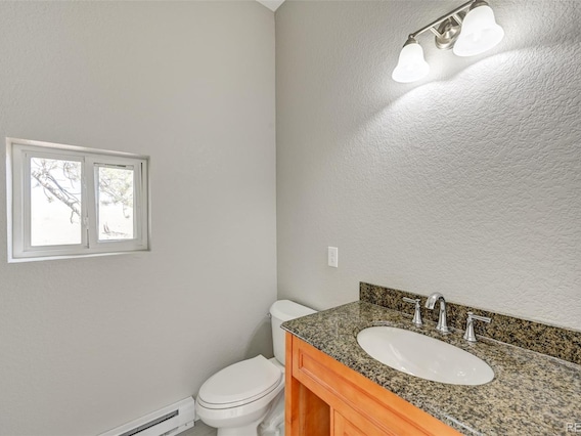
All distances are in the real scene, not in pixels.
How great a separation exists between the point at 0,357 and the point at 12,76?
122 centimetres

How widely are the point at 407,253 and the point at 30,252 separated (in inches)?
70.4

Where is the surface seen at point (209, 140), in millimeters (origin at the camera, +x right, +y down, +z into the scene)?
(-519, -501, 1748)

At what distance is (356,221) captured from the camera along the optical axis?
1.40 meters

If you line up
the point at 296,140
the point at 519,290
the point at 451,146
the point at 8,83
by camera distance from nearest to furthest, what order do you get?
the point at 519,290 < the point at 451,146 < the point at 8,83 < the point at 296,140

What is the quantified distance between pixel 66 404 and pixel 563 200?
2230 millimetres

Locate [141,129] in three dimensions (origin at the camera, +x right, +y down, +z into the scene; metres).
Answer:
(-0.82, -0.49, 1.52)

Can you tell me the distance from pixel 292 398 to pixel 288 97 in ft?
5.82

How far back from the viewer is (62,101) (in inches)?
52.0

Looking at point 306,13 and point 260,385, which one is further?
point 306,13

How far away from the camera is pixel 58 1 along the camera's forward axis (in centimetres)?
131

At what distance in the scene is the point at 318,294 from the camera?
1.65 meters

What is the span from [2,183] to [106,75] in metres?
0.69

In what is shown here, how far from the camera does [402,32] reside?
1.18 metres

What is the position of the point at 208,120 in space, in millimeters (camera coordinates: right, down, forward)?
(-524, -632, 1743)

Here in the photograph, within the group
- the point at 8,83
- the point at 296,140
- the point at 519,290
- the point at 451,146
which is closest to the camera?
the point at 519,290

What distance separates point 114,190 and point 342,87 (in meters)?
1.42

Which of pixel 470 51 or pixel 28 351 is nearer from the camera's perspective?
pixel 470 51

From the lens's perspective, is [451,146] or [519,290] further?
[451,146]

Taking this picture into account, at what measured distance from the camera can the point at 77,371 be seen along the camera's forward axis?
1.37 m

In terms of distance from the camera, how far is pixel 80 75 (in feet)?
4.46

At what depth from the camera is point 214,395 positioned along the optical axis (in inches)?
54.5

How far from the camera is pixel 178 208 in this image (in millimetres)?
1642
